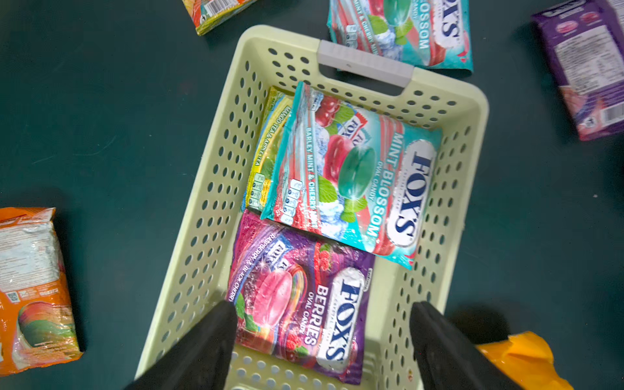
From this vantage point, how far off is the surface at (553, 230) in mm? No need to be exact.
It's about 255 millimeters away.
What distance is there between the surface at (330, 171) and the surface at (330, 136) in mm? No need to be exact.
Straight line: 33 millimeters.
quick q: the surface at (175, 276) under 100 millimeters from the cam? Yes or no?
No.
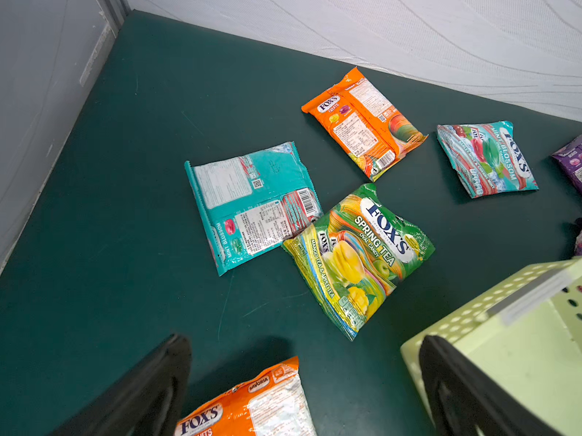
From this vantage point, how far off is the surface at (560, 413) in mm? No need to be exact.
It's about 278 millimeters away.
What distance is there between the surface at (335, 18) and the surface at (444, 27) in mm? No need to be exact.
Straight line: 180 millimeters.
quick q: the surface at (356, 177) under 200 millimeters from the cam? Yes or no?
No.
